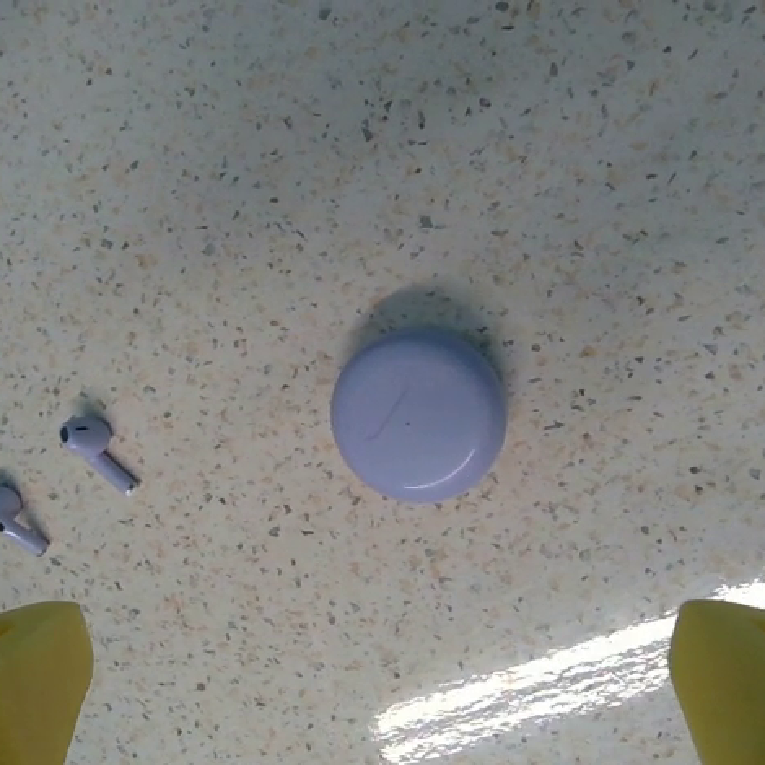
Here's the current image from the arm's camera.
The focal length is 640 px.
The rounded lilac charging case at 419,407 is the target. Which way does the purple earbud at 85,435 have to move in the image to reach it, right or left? right
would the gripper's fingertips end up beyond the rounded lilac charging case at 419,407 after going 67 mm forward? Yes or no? no
